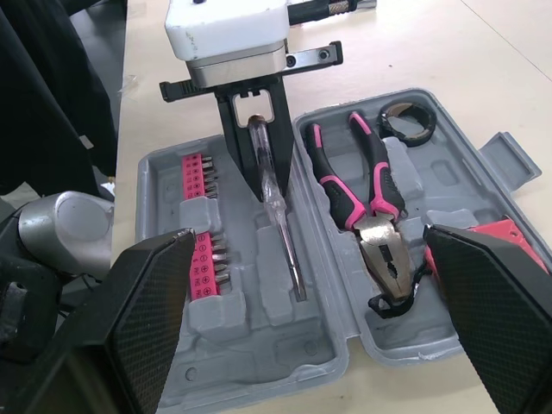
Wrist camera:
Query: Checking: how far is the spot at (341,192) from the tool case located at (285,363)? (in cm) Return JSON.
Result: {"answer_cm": 11.4}
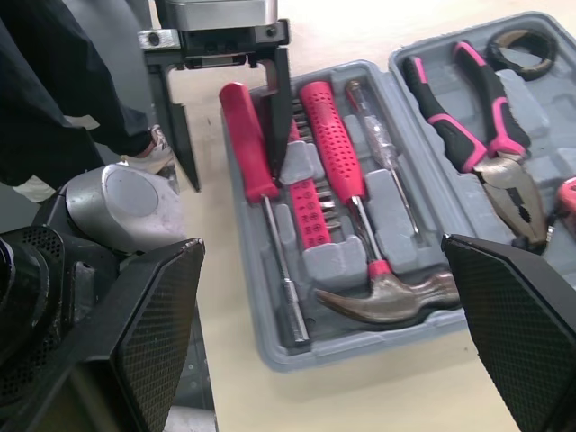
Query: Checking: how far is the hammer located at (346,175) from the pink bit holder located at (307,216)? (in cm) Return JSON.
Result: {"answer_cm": 3.6}
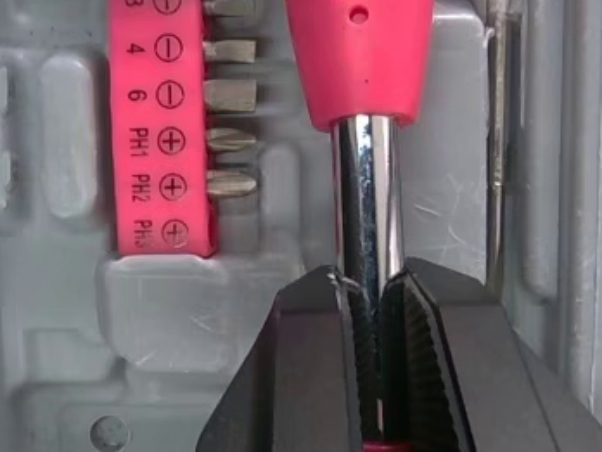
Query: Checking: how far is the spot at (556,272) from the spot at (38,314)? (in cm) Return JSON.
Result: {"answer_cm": 9.1}
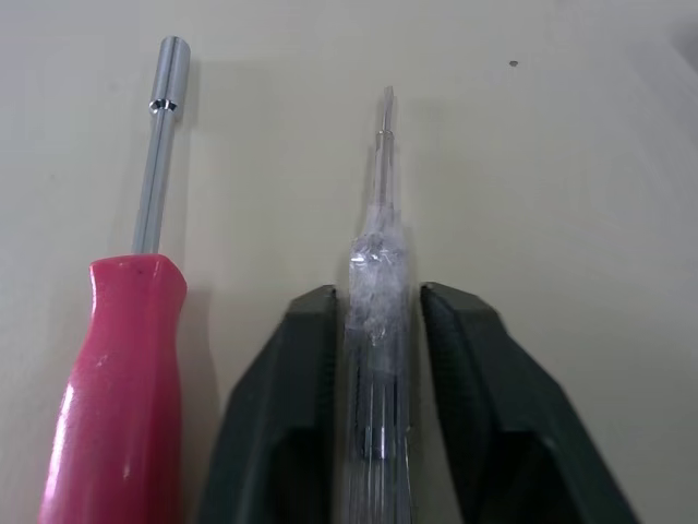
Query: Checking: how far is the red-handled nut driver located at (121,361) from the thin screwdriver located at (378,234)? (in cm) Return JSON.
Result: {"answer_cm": 6.4}
